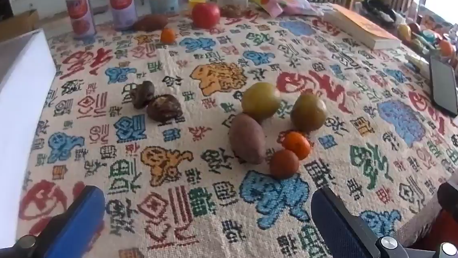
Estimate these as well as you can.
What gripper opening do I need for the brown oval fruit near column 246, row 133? To fit around the brown oval fruit near column 246, row 133, the fingers should spread 3.9 cm.
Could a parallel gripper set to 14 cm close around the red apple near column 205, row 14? Yes
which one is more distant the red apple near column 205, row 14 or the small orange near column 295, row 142 Ranking the red apple near column 205, row 14 and the small orange near column 295, row 142 by depth, the farther comes out as the red apple.
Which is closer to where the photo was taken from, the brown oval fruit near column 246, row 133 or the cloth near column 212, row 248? In the depth comparison of the brown oval fruit near column 246, row 133 and the cloth near column 212, row 248, the closer one is the cloth.
